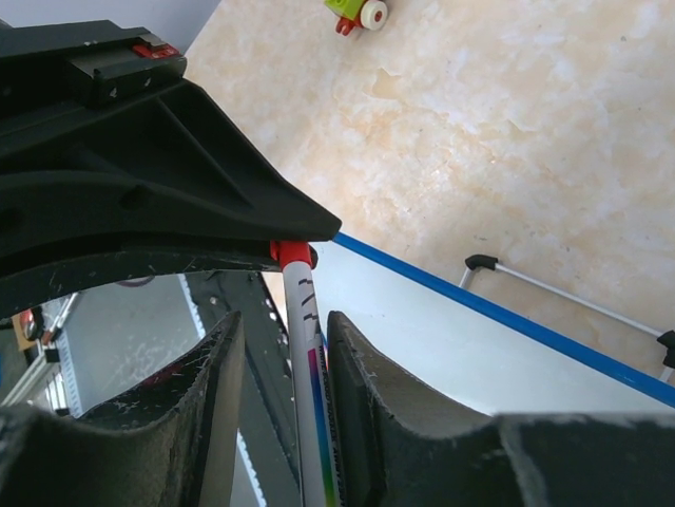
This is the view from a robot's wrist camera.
**Question:** What's the range from the camera to pixel <55, 310> in cm? Tell me briefly.
**Answer:** Close to 82.7 centimetres.

**Question:** From the camera's viewpoint, is pixel <551, 57> closer in than pixel <224, 143>?
**Answer:** no

**Question:** Which is closer to where the photo was taken from, pixel <14, 379> or pixel <45, 380>? Tell me briefly.
**Answer:** Pixel <45, 380> is nearer.

**Question:** What distance is pixel <200, 473> from the camera at in cm? Tell me briefly.
**Answer:** Roughly 7.4 centimetres.

